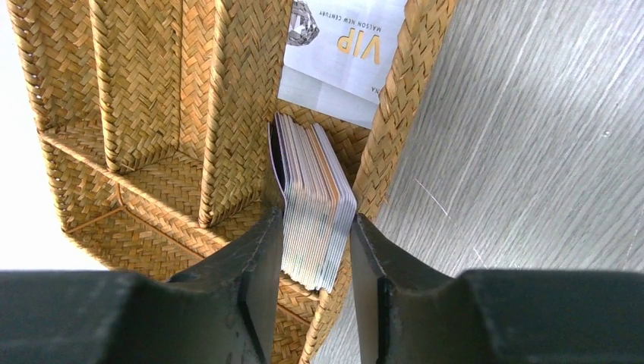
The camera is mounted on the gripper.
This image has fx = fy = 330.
<question>Tell me if the point at (506,187) is nearer to the camera than 12 centimetres. Return a boolean.</question>
<answer>False</answer>
<question>Which sits closer to the camera, the point at (235,48) or the point at (185,85), in this frame?</question>
<answer>The point at (235,48)</answer>
<question>which one is more distant the point at (583,307) or the point at (235,45)</question>
<answer>The point at (235,45)</answer>
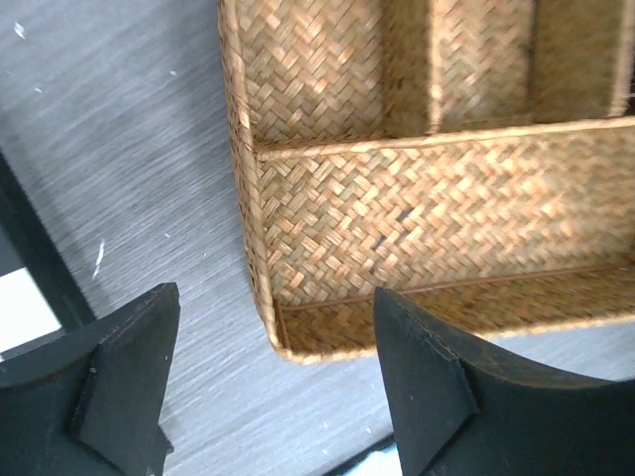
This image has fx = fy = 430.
<question>Tell me if the point at (440,248) is nearer to the camera than 60 centimetres. Return a boolean.</question>
<answer>True</answer>
<question>Which sits closer to the camera, the point at (28,73) or the point at (451,402), in this frame?</question>
<answer>The point at (451,402)</answer>
<question>which one is more distant the point at (41,203) or the point at (318,448)</question>
<answer>The point at (318,448)</answer>
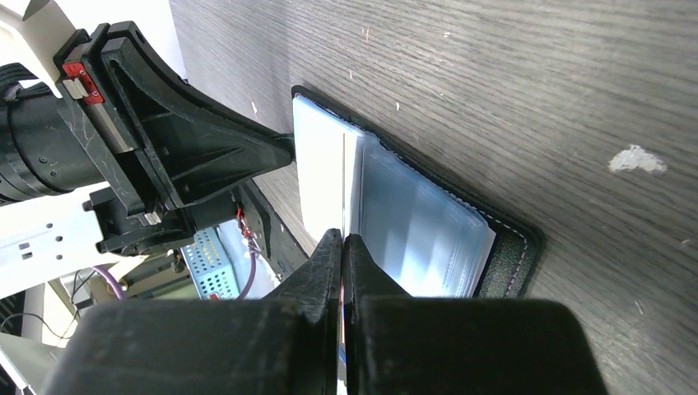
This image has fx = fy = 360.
<question>Tell me if the point at (346,278) is nearer to the camera than 20 centimetres. Return a boolean.</question>
<answer>True</answer>
<question>Which sits closer to the camera, the point at (177,55) or the point at (643,37), in this frame?</question>
<answer>The point at (643,37)</answer>
<question>which one is more distant the point at (47,241) or the point at (674,192)</question>
<answer>The point at (47,241)</answer>
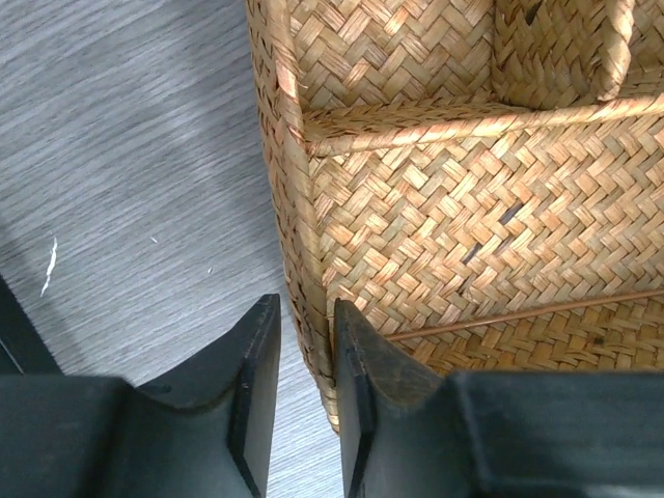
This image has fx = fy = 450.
<question>Tell me if the point at (629,364) is nearer to the camera than 7 centimetres. Return a boolean.</question>
<answer>False</answer>
<question>Which sits closer to the camera, the point at (385,212) or the point at (593,106), in this frame?</question>
<answer>The point at (593,106)</answer>
<question>which one is more distant the point at (259,146) or the point at (364,129)</question>
<answer>The point at (259,146)</answer>
